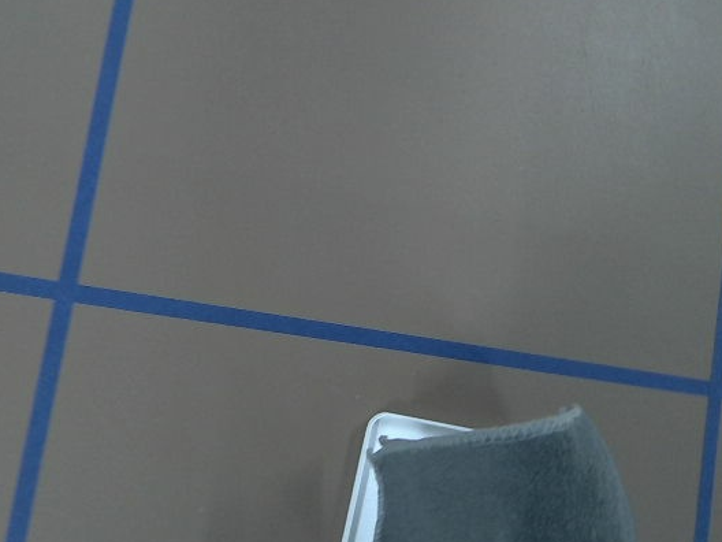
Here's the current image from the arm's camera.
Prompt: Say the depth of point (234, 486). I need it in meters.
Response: Roughly 0.353 m

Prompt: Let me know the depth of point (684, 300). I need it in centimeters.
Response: Roughly 41.6 cm

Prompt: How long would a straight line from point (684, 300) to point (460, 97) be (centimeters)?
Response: Roughly 19.5 cm

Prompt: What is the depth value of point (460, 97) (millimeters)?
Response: Roughly 393 mm

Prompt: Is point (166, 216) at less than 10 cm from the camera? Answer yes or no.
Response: No

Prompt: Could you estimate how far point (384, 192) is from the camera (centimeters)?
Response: Roughly 38.0 cm

